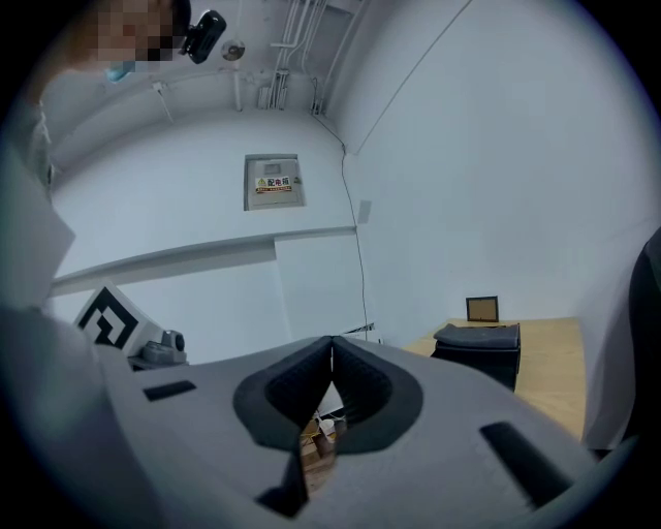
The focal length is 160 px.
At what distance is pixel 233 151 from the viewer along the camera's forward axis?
105.5 cm

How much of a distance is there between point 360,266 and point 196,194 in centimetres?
140.7

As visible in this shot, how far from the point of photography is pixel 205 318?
34.89 inches

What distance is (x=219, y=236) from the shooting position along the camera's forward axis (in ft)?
2.983

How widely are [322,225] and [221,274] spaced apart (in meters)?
0.829

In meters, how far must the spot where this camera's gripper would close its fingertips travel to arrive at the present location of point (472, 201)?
0.810

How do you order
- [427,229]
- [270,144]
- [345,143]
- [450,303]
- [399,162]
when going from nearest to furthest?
[450,303] < [427,229] < [399,162] < [270,144] < [345,143]

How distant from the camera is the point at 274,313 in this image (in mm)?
1053

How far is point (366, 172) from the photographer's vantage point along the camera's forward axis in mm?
1174

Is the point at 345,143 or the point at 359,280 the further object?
the point at 345,143

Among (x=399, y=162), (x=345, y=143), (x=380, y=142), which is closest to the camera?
(x=399, y=162)

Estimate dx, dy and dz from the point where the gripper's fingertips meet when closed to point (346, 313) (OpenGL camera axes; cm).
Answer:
(12.2, -34.9, -103.1)

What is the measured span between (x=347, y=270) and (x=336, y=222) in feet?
1.258

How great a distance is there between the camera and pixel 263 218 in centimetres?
103.0

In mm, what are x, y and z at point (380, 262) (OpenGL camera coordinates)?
(386, -20, -1186)

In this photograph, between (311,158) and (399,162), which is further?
(311,158)

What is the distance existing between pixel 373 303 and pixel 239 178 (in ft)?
4.822

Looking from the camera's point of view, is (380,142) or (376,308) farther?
(376,308)

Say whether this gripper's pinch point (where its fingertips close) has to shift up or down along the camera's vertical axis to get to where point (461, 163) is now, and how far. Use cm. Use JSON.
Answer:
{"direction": "up", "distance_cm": 49.4}

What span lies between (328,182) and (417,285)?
3.512 ft

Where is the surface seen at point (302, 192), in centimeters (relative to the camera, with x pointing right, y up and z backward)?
(-24.1, 55.9, -121.4)

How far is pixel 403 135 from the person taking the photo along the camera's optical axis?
30.20 inches

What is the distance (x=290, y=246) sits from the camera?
3.629ft

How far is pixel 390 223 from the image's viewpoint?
102.9 cm

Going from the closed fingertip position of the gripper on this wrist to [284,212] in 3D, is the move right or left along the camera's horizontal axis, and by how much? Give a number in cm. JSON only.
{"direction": "left", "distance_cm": 33.5}

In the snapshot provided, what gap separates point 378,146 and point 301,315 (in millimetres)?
1352

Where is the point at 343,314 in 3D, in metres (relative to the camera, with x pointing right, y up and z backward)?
(0.091, -0.407, -1.129)
